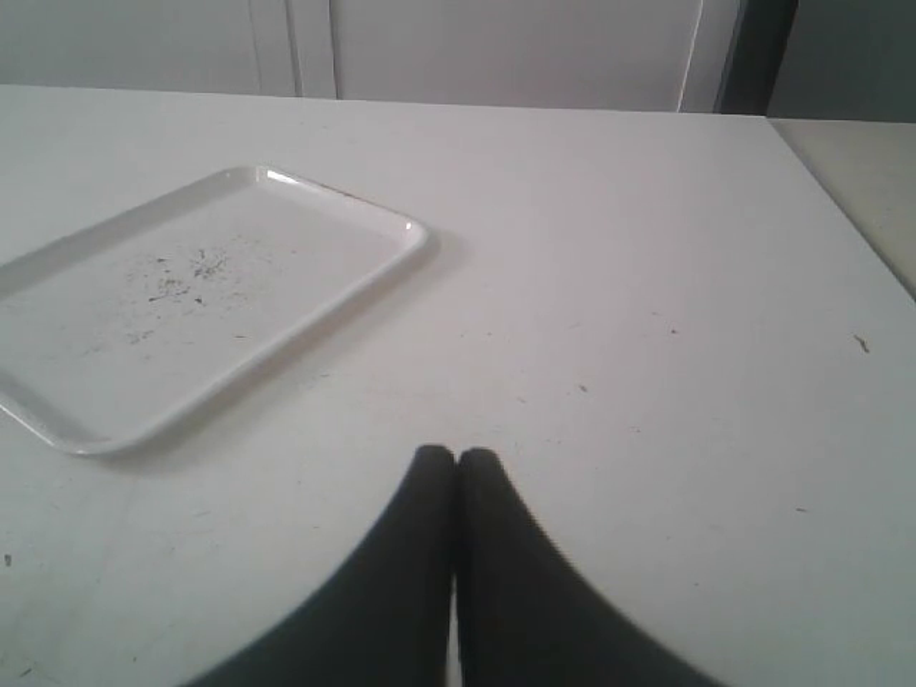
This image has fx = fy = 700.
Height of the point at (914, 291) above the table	0 mm.
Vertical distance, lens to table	249 mm.
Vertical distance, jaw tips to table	152 mm.
